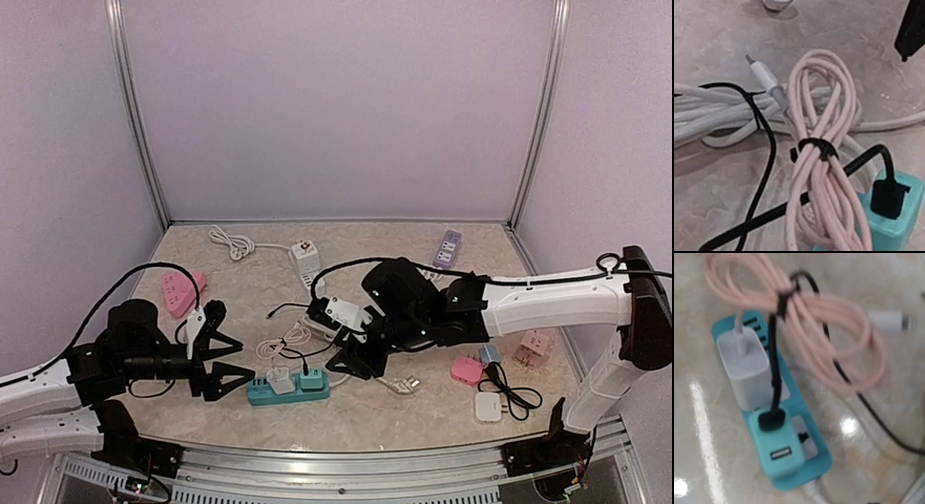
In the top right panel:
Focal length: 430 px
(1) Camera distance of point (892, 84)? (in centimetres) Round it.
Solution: approx. 39cm
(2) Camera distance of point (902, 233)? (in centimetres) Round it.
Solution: approx. 19cm
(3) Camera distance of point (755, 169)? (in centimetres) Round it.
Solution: approx. 31cm
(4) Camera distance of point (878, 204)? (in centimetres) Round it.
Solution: approx. 19cm
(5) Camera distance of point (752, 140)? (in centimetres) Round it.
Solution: approx. 32cm
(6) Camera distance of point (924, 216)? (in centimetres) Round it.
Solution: approx. 29cm
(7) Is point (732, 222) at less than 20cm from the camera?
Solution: no
